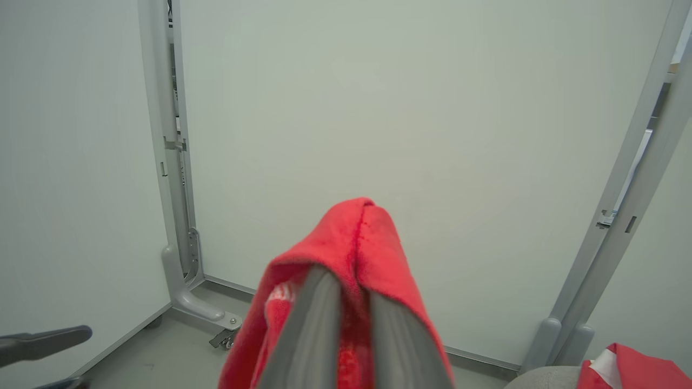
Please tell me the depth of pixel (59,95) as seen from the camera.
40.8 centimeters
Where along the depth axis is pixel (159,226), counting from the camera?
64.0 centimeters
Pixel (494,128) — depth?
50.9 centimeters
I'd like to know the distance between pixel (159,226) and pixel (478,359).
85.8 centimeters
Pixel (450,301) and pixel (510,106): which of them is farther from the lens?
pixel (450,301)
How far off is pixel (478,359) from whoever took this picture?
65.0 centimeters
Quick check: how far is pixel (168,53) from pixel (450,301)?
86.4 centimeters
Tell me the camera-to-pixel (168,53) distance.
57.4 centimeters
